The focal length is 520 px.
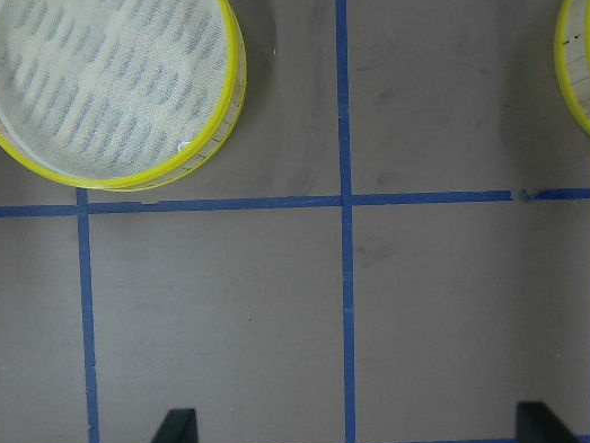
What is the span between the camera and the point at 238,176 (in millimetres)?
482

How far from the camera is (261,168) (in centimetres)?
48.1

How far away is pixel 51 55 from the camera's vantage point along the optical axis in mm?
448

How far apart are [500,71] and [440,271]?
19.1 centimetres

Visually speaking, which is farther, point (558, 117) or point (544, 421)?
point (558, 117)

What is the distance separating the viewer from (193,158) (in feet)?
1.432

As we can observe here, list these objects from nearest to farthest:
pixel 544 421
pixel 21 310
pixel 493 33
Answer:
1. pixel 544 421
2. pixel 493 33
3. pixel 21 310

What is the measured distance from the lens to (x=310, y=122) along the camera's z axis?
47.6cm

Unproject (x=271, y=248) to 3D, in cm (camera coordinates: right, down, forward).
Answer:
(-2.2, 2.5, 48.6)

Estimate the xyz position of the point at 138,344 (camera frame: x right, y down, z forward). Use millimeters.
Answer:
(-147, 115, 497)

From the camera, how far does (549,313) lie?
1.582 ft

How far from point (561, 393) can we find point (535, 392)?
0.083 feet

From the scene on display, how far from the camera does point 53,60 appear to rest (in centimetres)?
44.9

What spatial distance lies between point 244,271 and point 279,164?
0.344 ft

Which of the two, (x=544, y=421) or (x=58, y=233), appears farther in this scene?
(x=58, y=233)

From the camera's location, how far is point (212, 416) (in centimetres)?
50.0

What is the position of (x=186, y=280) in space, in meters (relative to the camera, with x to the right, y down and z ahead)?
(-0.101, 0.055, 0.491)

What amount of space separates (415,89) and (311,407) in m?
0.313

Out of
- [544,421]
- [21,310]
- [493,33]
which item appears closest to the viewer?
[544,421]

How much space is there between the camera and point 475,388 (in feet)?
1.606

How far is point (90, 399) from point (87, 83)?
0.291 meters

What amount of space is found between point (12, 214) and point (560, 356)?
0.529 m
